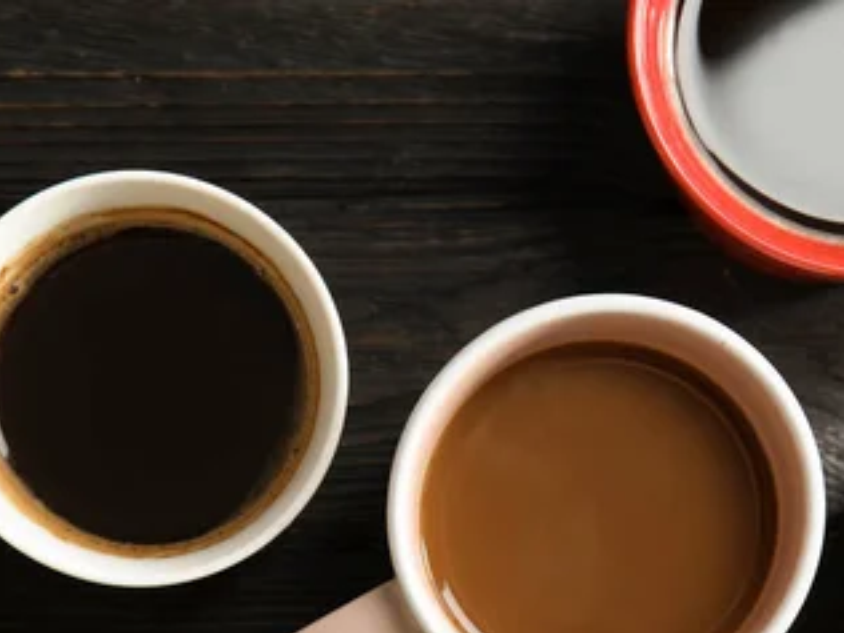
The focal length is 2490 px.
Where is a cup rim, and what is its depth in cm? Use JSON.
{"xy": [452, 631], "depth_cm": 47.1}
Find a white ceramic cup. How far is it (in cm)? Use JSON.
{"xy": [417, 604], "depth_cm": 46.6}
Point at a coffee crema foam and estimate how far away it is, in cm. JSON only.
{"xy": [33, 281], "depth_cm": 51.5}
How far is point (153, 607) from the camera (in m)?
0.52
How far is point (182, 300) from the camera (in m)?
0.51
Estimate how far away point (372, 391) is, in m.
0.52
